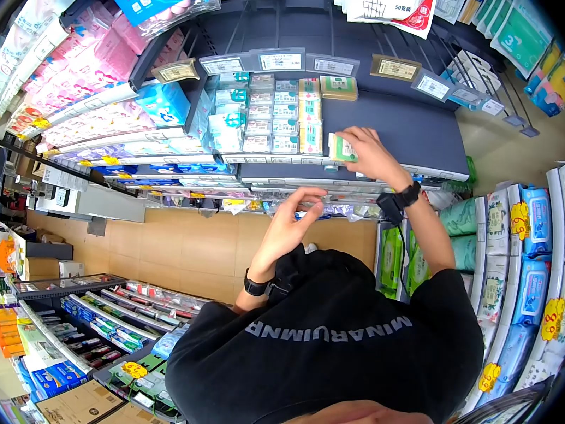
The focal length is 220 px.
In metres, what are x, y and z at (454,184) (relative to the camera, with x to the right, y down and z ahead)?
(0.948, -0.149, 0.919)

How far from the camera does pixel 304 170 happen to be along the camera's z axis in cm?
84.5

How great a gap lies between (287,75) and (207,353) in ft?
2.515

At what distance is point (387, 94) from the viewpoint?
61.9cm

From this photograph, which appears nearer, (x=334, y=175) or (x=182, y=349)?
(x=182, y=349)

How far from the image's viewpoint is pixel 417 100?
618 millimetres

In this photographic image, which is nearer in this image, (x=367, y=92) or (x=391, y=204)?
(x=391, y=204)

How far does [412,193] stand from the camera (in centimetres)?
38.6

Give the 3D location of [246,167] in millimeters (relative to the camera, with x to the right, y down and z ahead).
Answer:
(-149, -184, 889)

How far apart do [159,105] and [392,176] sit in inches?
19.93

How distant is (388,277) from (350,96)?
1.162 metres

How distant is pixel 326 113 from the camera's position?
0.643m

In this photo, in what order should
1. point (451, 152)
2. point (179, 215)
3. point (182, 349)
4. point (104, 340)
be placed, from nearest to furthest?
point (182, 349) < point (451, 152) < point (104, 340) < point (179, 215)

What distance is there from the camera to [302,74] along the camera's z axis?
61.6cm

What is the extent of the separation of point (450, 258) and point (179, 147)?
2.583 ft

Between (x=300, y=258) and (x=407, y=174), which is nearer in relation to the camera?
(x=407, y=174)

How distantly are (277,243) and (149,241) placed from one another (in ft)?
5.887

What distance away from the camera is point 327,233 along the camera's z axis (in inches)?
61.27

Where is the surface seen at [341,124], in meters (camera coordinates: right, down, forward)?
(0.192, -0.278, 0.643)

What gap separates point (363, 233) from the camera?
1574 mm

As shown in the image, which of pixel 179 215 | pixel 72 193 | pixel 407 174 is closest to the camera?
pixel 407 174

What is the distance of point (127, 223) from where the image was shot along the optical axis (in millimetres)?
1667

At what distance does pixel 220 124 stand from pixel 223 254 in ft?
4.280
